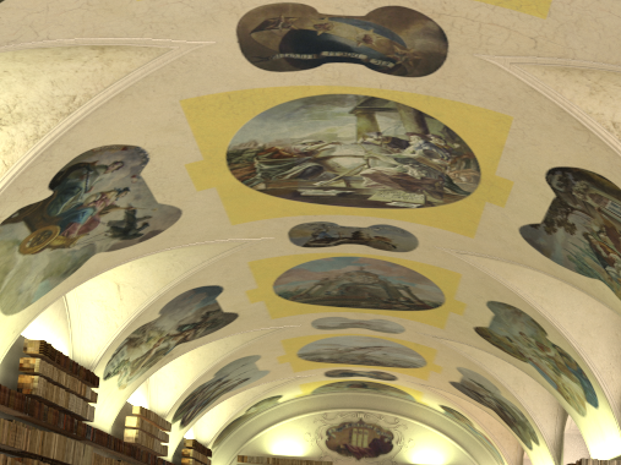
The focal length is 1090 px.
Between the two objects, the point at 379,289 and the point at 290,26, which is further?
the point at 379,289

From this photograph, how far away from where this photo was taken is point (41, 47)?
11938 millimetres

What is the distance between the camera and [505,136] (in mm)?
14385

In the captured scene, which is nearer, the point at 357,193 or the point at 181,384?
the point at 357,193

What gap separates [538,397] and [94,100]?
18.3 m

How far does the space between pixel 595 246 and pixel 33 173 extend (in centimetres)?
815

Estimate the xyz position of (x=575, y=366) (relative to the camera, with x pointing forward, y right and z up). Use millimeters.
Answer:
(21929, 5405, -2732)

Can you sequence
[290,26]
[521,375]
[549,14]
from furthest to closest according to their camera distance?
1. [521,375]
2. [290,26]
3. [549,14]

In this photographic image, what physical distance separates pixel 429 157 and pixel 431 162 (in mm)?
175

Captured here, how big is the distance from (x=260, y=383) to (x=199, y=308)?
11134 mm

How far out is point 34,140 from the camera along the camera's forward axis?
13.8 m

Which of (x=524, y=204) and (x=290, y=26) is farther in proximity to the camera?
(x=524, y=204)

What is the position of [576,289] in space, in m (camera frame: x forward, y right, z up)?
(20.06, 4.94, -1.06)

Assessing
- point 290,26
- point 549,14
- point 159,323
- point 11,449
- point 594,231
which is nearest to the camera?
point 549,14

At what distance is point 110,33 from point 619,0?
17.5ft

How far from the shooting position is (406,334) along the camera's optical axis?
1110 inches

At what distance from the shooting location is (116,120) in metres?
14.1

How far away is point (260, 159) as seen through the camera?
16417mm

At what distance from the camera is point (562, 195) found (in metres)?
15.3

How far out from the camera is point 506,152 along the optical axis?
14850 millimetres

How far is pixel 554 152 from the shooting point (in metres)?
14.2

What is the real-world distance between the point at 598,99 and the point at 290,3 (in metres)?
3.70

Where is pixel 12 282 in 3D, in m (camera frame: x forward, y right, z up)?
(16.37, -4.46, -0.75)
